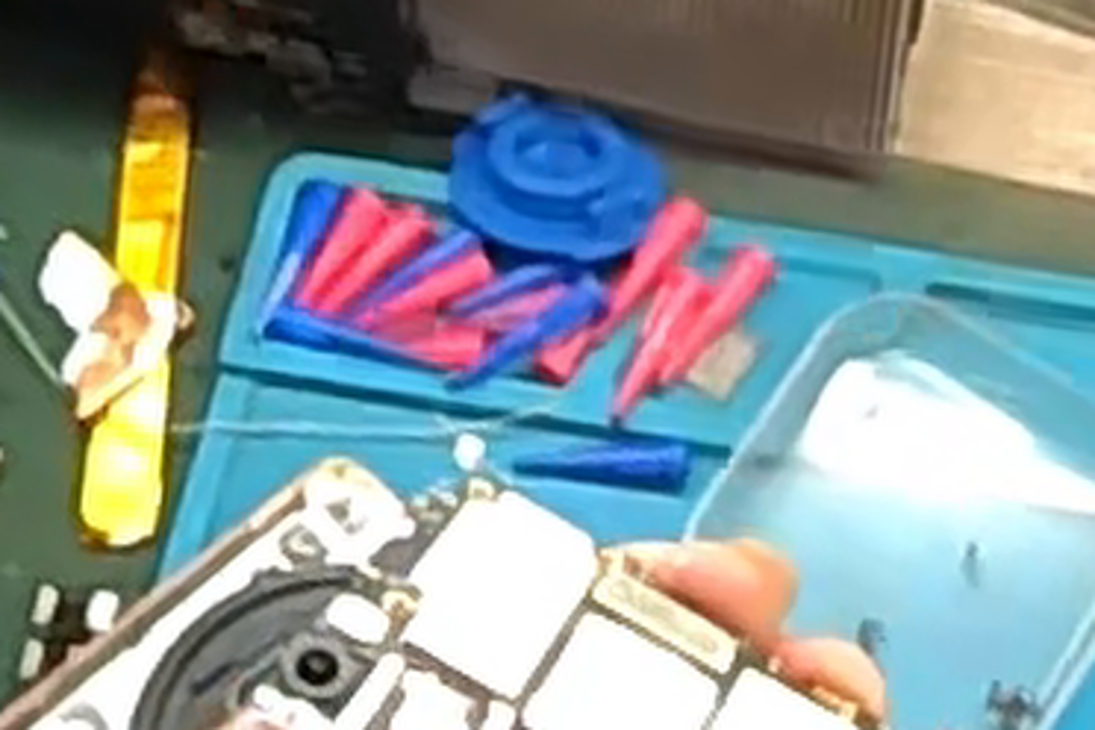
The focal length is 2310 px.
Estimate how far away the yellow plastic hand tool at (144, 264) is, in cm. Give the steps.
Opposite edges: (156, 57), (116, 551)
Actual span across the line of sight: about 8.1 cm
Apparent span = sqrt((156 - 116)^2 + (551 - 57)^2) = 496 px
Distance from the camera = focal length * actual span / apparent span = 2310 * 8.1 / 496 = 37.7 cm
